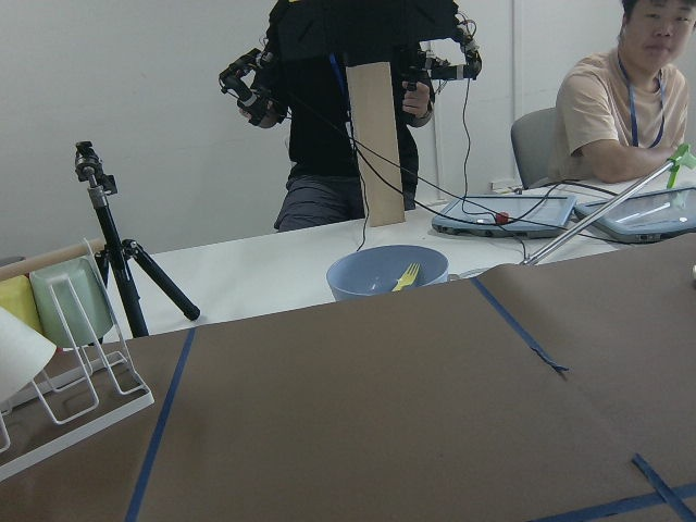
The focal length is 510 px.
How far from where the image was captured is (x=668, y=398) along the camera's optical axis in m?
0.45

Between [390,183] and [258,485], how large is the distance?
95.0cm

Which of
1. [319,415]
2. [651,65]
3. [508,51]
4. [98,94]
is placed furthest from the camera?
[508,51]

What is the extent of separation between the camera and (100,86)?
2.21 m

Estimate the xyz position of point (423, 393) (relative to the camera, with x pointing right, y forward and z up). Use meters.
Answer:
(0.074, 0.501, -0.128)

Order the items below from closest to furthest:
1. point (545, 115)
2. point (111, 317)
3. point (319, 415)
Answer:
point (319, 415) → point (111, 317) → point (545, 115)

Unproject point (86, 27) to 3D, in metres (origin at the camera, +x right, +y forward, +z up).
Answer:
(-1.104, 2.122, 0.996)

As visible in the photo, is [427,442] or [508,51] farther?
[508,51]

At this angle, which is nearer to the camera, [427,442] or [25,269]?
[427,442]

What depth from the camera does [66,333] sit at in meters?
0.52

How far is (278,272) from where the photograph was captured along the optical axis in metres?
1.12

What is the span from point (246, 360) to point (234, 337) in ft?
0.20

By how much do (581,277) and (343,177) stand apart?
1.00 meters

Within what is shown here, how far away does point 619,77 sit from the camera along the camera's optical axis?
4.955 feet

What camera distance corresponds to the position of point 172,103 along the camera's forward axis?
7.482 ft

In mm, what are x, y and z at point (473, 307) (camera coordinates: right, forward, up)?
(159, 644, -55)

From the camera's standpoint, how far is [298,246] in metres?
1.25

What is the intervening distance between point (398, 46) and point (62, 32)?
66.43 inches

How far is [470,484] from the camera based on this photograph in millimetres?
392

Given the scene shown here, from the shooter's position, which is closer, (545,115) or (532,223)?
(532,223)

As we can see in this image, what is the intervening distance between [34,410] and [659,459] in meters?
0.61

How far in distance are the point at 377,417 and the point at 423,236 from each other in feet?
2.48

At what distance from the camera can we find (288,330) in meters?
0.65
